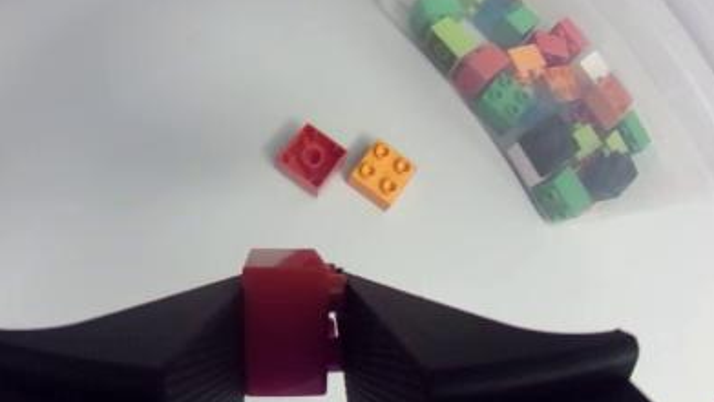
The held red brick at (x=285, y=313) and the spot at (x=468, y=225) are 0.210 meters apart.
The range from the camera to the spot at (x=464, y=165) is 0.288 meters.
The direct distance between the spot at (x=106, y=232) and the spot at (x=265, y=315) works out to 0.207 meters.
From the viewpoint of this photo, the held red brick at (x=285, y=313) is 0.089 meters away.
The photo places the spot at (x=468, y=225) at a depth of 0.277 meters.
